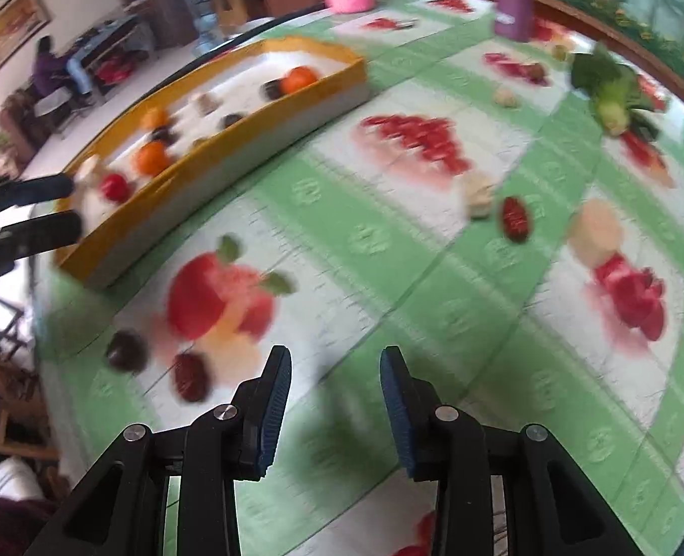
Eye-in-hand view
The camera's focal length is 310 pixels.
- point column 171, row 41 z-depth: 248 centimetres
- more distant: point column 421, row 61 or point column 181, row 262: point column 421, row 61
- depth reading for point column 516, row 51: 28 centimetres
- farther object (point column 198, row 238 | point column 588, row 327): point column 198, row 238
